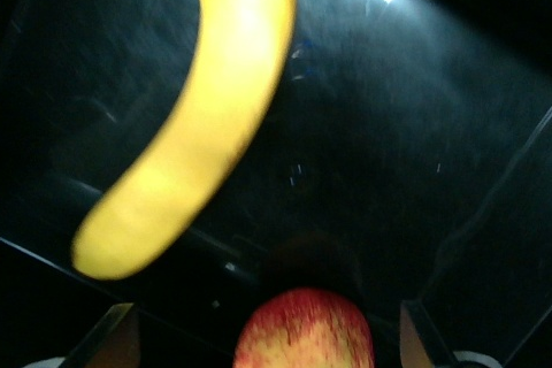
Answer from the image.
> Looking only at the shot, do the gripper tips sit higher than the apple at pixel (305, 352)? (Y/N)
Y.
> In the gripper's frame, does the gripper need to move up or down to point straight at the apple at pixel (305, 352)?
Move the gripper down.
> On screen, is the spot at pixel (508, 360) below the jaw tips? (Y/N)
Y.
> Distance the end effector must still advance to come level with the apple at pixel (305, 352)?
The apple at pixel (305, 352): 0.7 in.
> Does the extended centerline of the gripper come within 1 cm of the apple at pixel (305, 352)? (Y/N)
N
